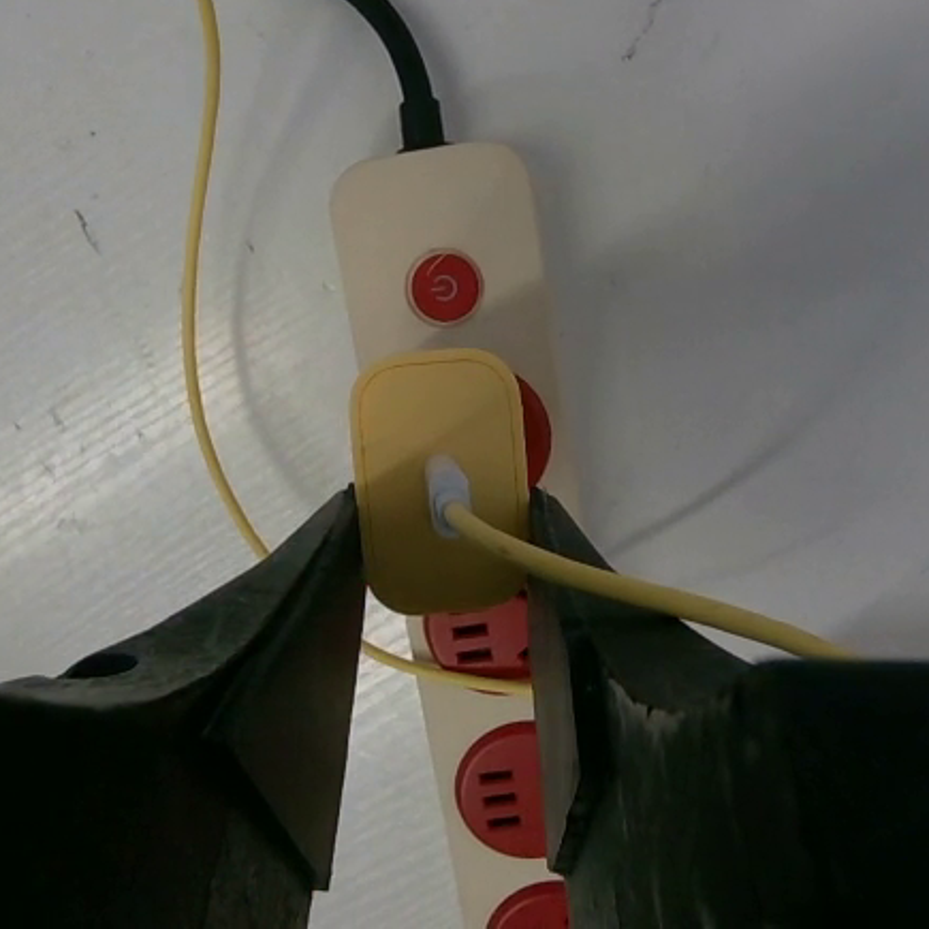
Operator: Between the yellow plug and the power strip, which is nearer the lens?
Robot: yellow plug
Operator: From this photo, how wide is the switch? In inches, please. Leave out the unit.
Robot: 0.6
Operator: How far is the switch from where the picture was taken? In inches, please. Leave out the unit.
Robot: 7.4
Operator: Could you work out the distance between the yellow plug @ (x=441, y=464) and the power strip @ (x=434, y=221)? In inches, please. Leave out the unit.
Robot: 2.9
